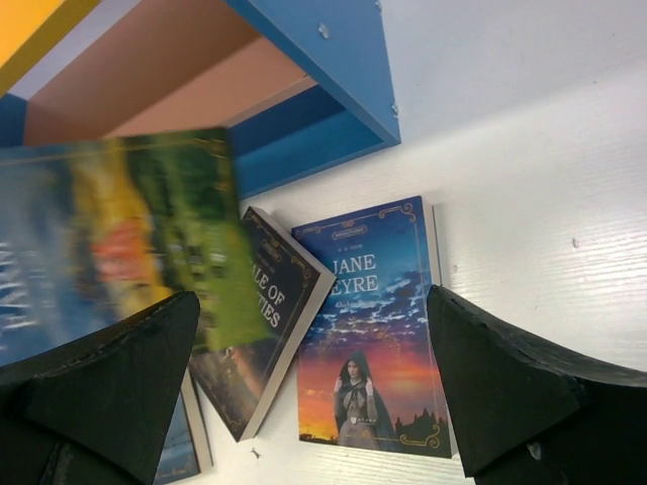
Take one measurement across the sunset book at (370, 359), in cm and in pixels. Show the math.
True size ≈ 20.0 cm
Endpoints: (357, 211), (378, 450)
Size in pixels = √((378 - 357)² + (450 - 211)²) = 240 px
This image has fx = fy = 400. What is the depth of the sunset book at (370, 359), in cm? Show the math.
Depth = focal length × true size / size in pixels = 400 × 20.0 / 240 = 33.3 cm
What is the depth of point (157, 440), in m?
0.112
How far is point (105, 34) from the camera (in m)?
0.468
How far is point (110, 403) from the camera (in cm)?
8.9
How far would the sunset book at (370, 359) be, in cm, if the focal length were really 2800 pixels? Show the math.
Depth = focal length × true size / size in pixels = 2800 × 20.0 / 240 = 233.3 cm
